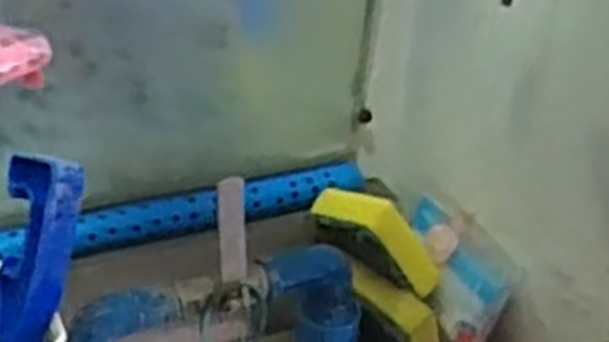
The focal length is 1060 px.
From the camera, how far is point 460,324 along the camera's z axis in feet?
2.400

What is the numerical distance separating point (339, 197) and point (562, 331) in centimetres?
17.6

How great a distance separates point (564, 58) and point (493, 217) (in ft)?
0.461

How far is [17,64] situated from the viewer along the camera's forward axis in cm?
27.9

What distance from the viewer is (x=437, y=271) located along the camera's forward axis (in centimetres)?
73.6

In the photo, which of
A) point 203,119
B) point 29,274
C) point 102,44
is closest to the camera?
point 29,274

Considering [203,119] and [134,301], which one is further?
[203,119]

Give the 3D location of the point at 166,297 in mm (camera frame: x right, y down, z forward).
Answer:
(-83, 76, 634)

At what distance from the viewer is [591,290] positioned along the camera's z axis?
25.63 inches

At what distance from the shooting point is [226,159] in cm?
77.2

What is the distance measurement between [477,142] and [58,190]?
30.1cm

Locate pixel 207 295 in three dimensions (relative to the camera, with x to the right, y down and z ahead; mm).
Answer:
(-59, 76, 644)

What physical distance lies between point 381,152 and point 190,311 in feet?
0.896

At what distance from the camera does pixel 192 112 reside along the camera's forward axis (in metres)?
0.738

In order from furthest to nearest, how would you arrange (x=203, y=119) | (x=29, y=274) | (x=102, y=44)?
(x=203, y=119) > (x=102, y=44) > (x=29, y=274)

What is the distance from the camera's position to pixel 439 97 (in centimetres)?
78.1

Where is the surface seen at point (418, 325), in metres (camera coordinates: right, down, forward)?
(0.077, 0.104, 0.705)

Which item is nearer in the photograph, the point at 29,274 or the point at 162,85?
the point at 29,274

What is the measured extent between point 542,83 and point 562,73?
0.023m

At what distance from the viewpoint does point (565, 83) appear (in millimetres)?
642

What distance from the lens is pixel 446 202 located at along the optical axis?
776 millimetres

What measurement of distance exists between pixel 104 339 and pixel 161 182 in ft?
0.548

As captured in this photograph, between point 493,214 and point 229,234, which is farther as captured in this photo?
point 493,214
